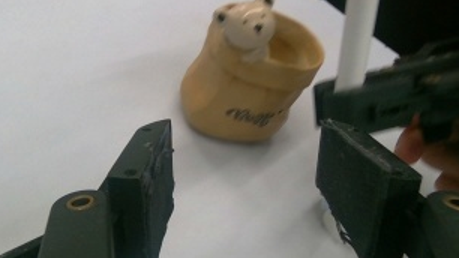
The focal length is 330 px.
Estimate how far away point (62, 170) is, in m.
0.19
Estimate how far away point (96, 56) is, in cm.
26.4
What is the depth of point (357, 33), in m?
0.15
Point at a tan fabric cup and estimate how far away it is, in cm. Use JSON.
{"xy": [240, 93], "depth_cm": 21.0}
